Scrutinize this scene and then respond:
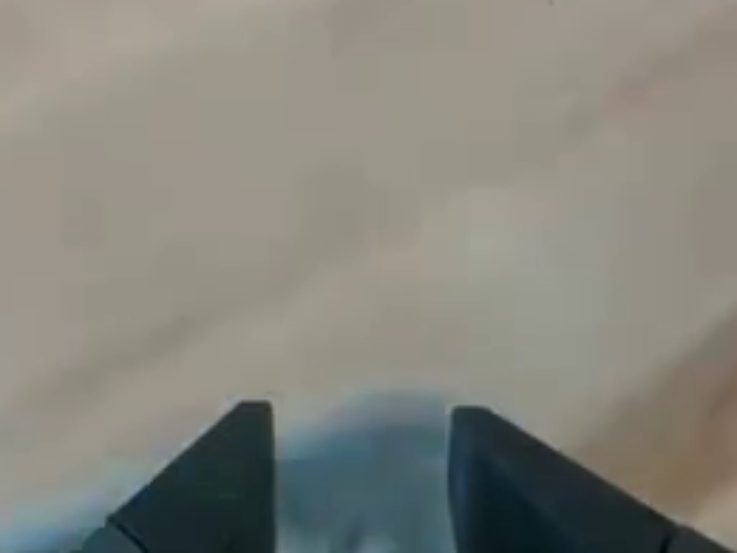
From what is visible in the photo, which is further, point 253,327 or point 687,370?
point 687,370

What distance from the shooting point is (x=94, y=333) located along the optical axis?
22.5cm

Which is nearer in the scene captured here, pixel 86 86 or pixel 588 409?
pixel 86 86

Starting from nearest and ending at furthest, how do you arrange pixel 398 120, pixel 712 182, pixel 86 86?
pixel 86 86 < pixel 398 120 < pixel 712 182

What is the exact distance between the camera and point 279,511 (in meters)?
0.232

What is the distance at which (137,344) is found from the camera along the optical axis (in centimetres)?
22.7

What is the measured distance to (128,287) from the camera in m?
0.228

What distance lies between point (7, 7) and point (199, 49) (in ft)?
0.161

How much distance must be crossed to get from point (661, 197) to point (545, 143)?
0.123 feet

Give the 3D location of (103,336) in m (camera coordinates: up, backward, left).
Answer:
(-0.015, -0.225, 0.067)

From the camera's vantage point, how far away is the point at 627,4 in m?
0.268

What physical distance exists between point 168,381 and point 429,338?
6.9cm

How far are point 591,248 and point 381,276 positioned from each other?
61 millimetres

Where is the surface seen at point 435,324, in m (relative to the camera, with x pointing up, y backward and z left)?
(-0.013, -0.247, -0.017)

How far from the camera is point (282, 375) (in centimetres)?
23.6

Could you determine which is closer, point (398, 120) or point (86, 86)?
point (86, 86)

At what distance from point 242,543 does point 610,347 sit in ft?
0.657

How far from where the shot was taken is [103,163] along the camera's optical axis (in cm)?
22.8

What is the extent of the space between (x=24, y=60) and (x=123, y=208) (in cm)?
4.4

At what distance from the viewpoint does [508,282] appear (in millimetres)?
253

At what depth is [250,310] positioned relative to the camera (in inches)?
9.25

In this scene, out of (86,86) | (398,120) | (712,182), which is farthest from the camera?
(712,182)

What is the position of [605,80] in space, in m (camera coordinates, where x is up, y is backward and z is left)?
(0.055, -0.265, -0.065)
